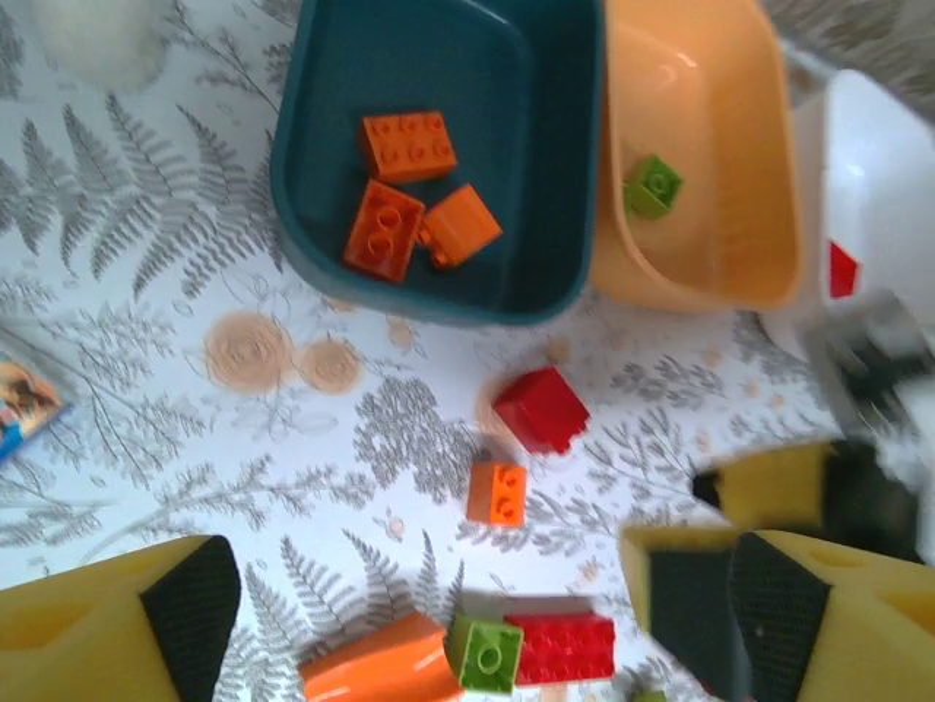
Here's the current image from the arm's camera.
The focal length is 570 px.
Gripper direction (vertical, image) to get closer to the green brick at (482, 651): down.
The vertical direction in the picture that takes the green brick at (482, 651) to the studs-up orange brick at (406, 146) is up.
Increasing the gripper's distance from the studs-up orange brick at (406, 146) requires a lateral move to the right.
